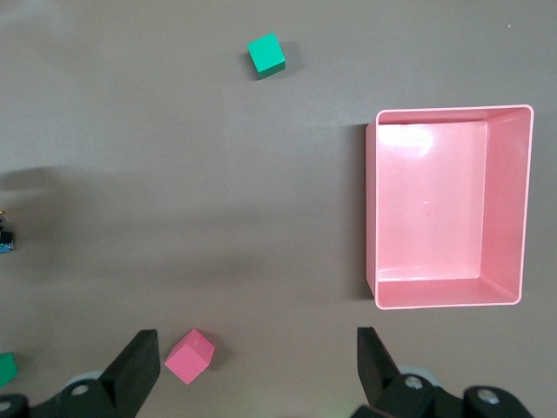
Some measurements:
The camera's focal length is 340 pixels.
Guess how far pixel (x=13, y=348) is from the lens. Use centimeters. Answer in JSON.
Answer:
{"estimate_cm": 68.4}
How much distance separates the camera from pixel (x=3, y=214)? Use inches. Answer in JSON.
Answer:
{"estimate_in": 25.1}
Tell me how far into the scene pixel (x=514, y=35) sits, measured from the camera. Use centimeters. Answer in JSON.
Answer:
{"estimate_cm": 58.3}
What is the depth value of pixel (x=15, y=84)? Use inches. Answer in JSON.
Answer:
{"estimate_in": 23.8}
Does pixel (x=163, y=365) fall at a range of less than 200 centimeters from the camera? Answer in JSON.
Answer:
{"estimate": true}
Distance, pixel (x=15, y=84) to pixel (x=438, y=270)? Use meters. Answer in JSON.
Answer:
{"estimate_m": 0.858}
